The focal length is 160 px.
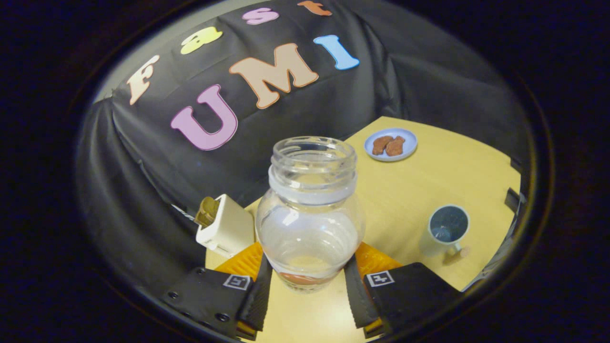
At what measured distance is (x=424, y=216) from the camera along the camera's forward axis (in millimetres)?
281

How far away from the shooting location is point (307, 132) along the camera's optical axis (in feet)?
2.343

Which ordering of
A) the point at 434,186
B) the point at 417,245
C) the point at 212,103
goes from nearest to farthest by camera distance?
the point at 417,245 → the point at 434,186 → the point at 212,103

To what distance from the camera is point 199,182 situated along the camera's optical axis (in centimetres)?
62.4

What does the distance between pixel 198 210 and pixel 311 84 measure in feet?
3.034

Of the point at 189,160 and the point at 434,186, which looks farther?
the point at 189,160

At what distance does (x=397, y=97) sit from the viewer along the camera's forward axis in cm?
74.5

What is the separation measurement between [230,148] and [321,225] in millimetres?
678

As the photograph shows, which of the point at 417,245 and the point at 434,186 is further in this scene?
the point at 434,186

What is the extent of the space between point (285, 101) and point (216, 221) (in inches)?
23.58

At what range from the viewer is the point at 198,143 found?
0.554 m

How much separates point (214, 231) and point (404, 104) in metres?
1.206

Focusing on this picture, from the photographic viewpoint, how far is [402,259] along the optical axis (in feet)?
0.757

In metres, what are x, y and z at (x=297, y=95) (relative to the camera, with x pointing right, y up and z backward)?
(-0.054, 0.427, -0.613)

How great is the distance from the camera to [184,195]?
0.605 m

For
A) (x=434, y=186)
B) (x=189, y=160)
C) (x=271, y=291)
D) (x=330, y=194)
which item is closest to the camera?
(x=330, y=194)

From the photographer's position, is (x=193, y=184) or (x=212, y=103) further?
(x=193, y=184)

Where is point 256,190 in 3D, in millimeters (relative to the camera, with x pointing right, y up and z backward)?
(-266, -77, -759)

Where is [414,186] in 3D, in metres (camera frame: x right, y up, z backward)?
(0.295, -0.027, -0.365)

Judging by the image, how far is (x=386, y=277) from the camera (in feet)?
0.204

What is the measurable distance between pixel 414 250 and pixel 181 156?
91.3 cm

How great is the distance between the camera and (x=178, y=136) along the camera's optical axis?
49.9cm

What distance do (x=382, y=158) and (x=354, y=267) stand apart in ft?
1.560
